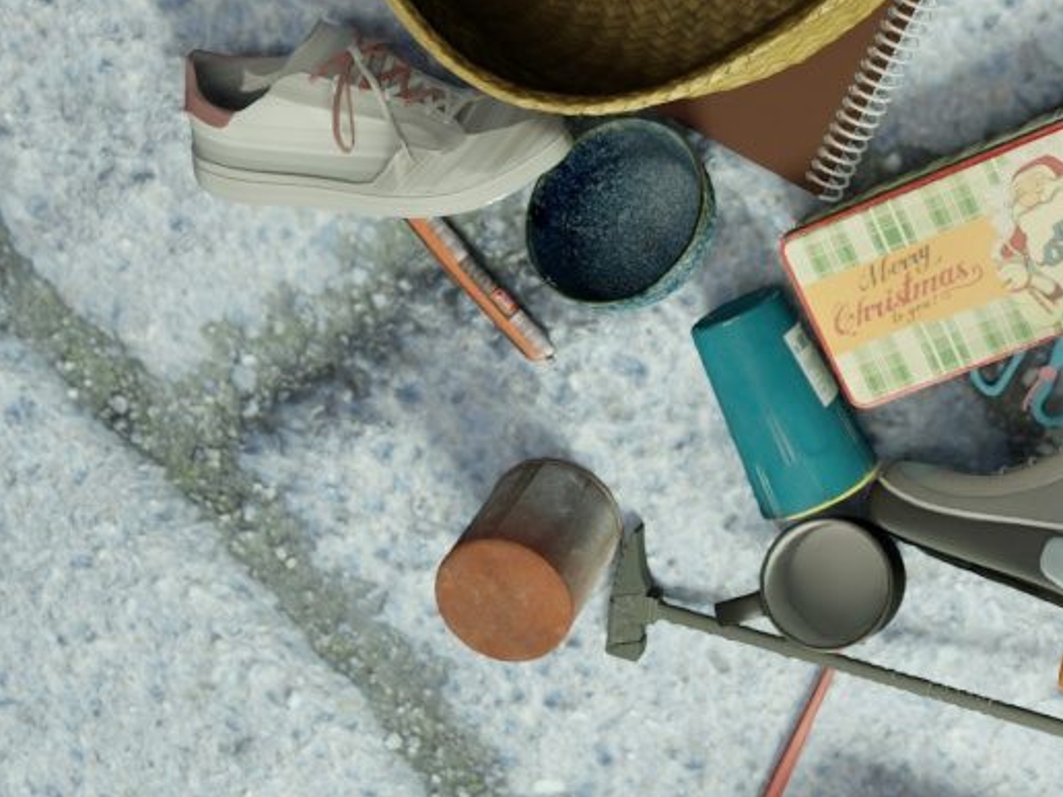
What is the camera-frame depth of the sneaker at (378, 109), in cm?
106.4
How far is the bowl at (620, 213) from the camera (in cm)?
107.3
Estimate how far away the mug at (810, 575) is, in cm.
112.5
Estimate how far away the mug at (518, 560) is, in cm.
117.6
